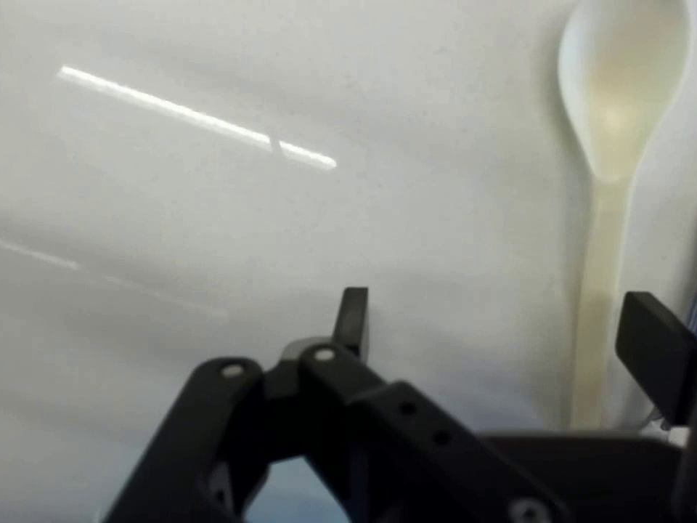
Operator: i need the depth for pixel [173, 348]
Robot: 19.1 cm.
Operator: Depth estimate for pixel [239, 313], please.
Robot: 18.5 cm.
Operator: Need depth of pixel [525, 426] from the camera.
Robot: 18.4 cm.
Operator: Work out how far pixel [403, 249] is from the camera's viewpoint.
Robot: 17.2 cm.
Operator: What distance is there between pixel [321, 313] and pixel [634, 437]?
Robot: 10.9 cm.
